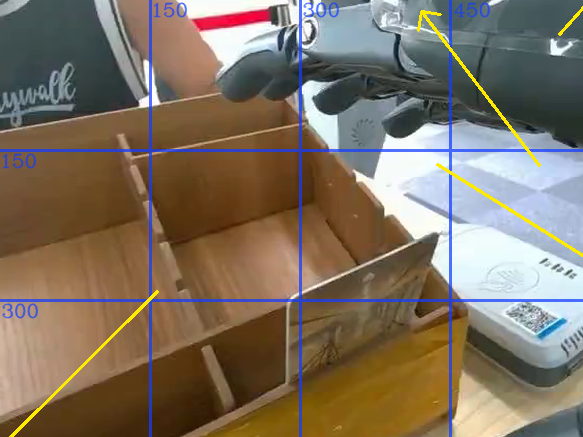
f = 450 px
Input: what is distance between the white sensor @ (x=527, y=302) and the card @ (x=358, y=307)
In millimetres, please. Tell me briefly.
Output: About 144 mm apart.
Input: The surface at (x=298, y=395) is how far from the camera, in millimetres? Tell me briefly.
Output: I'd estimate 154 mm.
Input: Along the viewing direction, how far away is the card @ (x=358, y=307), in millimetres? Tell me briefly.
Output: The camera is 143 mm from the card @ (x=358, y=307).
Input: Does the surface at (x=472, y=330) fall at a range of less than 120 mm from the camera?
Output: No.
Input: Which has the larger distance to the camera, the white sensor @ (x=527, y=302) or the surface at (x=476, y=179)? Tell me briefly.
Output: The surface at (x=476, y=179) is farther.
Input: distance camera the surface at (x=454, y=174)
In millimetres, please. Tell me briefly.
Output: About 2332 mm.
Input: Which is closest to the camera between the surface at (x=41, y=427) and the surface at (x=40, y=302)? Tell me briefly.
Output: The surface at (x=41, y=427) is closer to the camera.
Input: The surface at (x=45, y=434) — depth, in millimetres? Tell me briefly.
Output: Maybe 152 mm.
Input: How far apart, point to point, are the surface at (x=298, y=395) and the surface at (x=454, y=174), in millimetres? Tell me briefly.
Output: Roughly 2365 mm.
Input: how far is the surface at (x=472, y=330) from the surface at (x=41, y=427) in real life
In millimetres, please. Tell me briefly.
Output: Close to 201 mm.
